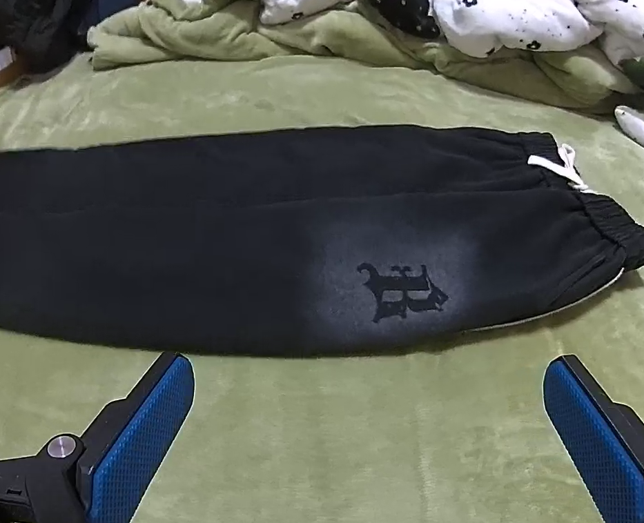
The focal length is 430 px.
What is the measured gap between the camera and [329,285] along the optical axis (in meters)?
0.33

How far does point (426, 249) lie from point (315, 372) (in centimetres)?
14.2

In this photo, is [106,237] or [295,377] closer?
[295,377]

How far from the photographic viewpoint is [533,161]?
454 mm

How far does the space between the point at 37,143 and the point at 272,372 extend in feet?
1.87

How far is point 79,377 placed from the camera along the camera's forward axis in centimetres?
28.7

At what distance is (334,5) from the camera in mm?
724

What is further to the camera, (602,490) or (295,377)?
(295,377)

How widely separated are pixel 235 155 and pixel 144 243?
18.6 centimetres

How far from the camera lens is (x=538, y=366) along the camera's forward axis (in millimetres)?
296

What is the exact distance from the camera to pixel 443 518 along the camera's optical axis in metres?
0.22

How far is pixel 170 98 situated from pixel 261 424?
58.0 cm

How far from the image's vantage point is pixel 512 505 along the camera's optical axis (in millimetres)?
223

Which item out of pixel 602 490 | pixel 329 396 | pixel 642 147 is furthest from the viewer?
pixel 642 147

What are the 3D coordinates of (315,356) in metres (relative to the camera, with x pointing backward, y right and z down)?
(-0.312, -0.006, 0.071)

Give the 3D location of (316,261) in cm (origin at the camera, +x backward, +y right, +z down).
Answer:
(-34.6, -0.5, 0.0)

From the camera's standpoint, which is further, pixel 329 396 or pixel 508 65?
pixel 508 65

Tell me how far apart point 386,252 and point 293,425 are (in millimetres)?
161

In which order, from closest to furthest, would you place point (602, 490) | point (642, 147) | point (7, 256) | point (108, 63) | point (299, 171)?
point (602, 490) < point (7, 256) < point (299, 171) < point (642, 147) < point (108, 63)

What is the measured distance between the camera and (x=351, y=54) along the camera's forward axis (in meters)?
0.75

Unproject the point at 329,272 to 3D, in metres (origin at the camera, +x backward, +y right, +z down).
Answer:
(-0.340, 0.006, 0.009)

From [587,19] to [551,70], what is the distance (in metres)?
0.12

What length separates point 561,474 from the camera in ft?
0.76
